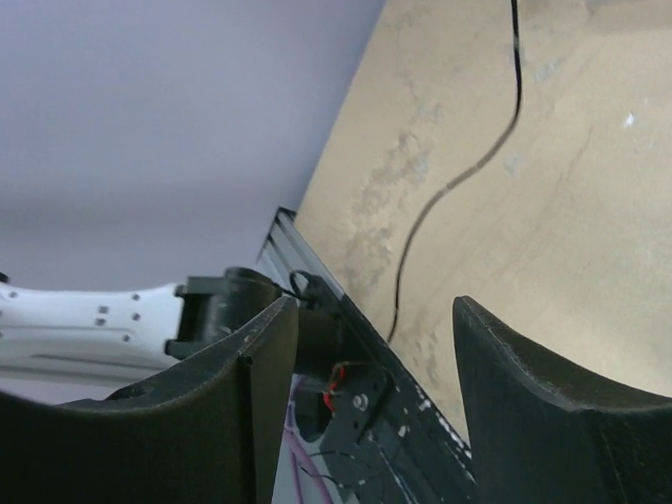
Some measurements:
Input: Is the gap between the camera and the spot at pixel <308, 78> smaller than 400 millimeters?
Output: No.
Input: How far back from the lens is the spot at pixel <569, 317> (millimetres)? No need to be exact.
Output: 252 millimeters.
Input: Find the depth of the spot at pixel <226, 50>. In millimetres, please. No need to be exact.
Output: 587 millimeters.
Input: What's the distance to the spot at pixel <22, 271> from the camera position (millimetres)? No need to be exact.
Output: 616 millimeters.
